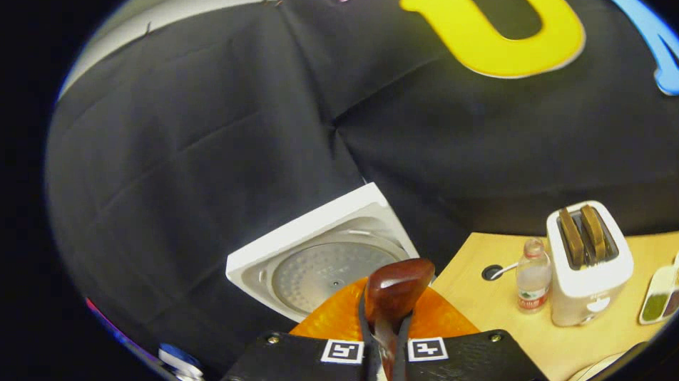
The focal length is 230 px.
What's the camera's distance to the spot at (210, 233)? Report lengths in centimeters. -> 91.6cm, roughly.
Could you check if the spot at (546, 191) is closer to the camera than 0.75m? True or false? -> True
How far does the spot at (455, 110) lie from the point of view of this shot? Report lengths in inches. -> I'd estimate 16.2in.
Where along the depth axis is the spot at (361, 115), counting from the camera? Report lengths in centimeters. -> Somewhere near 60.5cm.
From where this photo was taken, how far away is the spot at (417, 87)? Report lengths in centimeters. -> Depth: 44.0cm.
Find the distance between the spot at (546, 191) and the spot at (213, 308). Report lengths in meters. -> About 1.265m apart.
